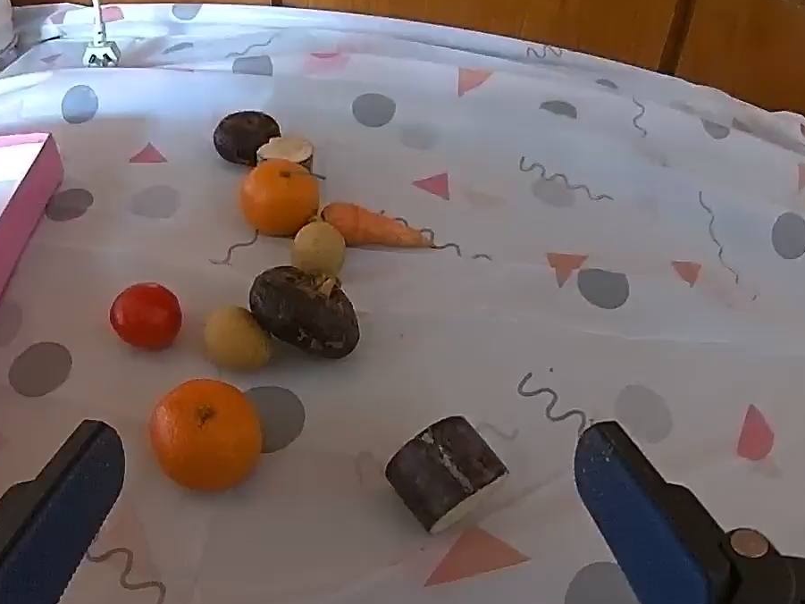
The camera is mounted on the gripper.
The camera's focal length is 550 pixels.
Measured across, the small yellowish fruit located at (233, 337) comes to 3 cm.
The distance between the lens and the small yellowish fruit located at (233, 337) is 22 cm.
